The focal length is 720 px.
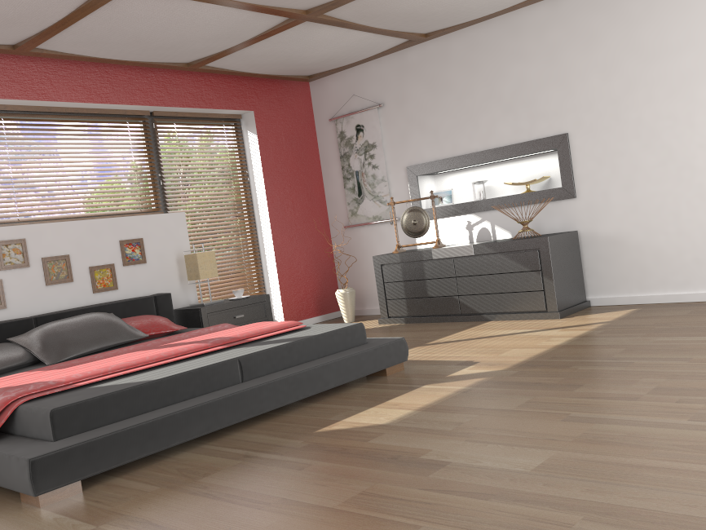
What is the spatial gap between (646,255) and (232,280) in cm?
357

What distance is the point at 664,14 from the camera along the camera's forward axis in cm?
504

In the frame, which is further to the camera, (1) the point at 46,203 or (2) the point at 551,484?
(1) the point at 46,203

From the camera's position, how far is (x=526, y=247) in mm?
5357

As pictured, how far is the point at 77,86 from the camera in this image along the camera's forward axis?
5547 millimetres

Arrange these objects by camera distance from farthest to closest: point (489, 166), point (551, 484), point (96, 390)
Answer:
point (489, 166)
point (96, 390)
point (551, 484)

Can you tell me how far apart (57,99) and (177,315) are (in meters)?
1.85

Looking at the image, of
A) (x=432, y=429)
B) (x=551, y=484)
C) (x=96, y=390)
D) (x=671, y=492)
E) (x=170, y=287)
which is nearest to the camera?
(x=671, y=492)

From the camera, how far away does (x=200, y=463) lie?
2.88 meters

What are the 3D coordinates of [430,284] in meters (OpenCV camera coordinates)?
(0.64, 0.16, 5.99)

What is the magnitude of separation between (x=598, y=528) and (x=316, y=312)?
5.52 metres

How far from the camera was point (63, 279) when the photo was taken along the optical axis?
523 centimetres

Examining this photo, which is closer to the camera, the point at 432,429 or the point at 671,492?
the point at 671,492

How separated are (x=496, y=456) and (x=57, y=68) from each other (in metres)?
4.55

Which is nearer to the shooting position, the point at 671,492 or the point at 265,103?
the point at 671,492

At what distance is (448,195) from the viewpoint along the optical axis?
6592 millimetres

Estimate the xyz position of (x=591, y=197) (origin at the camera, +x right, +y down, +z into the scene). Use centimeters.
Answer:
(184, -52, 555)

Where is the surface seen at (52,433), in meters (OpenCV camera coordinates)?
(-1.15, 0.64, 2.79)

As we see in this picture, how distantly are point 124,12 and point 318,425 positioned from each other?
2870 mm

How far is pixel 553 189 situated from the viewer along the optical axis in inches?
226

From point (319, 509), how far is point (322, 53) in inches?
176

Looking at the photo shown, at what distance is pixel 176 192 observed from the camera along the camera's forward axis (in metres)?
6.32

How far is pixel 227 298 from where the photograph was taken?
6721mm
